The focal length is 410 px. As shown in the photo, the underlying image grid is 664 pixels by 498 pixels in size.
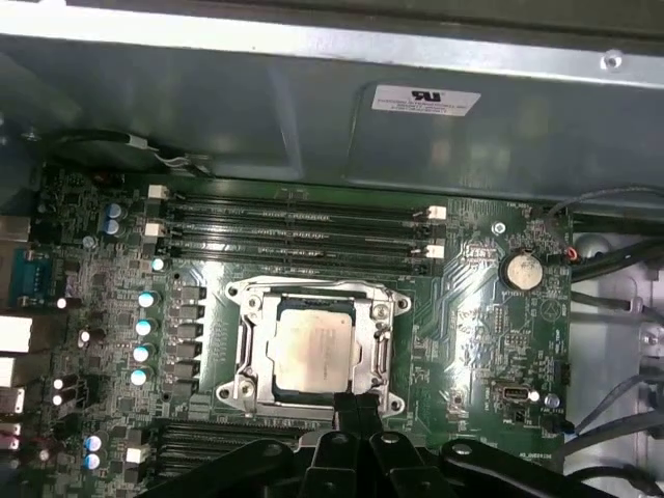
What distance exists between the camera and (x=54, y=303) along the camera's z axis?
22.4cm

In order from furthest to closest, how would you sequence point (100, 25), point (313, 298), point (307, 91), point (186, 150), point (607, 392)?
point (607, 392) → point (313, 298) → point (186, 150) → point (307, 91) → point (100, 25)

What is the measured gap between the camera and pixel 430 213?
21.8 cm

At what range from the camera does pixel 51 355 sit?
0.728 ft

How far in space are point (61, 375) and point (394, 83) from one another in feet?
0.746

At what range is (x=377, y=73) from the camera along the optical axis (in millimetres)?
108

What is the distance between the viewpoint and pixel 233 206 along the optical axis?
9.01 inches

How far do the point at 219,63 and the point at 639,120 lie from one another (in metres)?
0.125

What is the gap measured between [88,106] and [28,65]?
29 millimetres

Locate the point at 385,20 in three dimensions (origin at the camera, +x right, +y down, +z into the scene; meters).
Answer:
(0.011, -0.048, 0.084)

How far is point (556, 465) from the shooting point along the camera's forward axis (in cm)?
21.8

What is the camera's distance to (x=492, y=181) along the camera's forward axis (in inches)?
8.12

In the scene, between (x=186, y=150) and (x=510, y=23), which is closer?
(x=510, y=23)

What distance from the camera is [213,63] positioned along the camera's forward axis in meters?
0.112

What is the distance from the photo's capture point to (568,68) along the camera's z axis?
8.5 cm

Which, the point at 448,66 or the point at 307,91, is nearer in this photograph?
the point at 448,66

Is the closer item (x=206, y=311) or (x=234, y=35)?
(x=234, y=35)

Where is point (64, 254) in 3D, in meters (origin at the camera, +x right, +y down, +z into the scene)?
(-0.147, 0.001, 0.227)

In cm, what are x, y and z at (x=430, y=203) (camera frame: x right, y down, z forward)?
(5.7, -2.8, 23.2)

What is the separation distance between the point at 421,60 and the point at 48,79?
120 mm

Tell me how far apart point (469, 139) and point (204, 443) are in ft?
0.651

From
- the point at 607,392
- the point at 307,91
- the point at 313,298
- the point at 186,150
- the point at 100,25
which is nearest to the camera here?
the point at 100,25

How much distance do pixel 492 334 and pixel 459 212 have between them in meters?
0.071
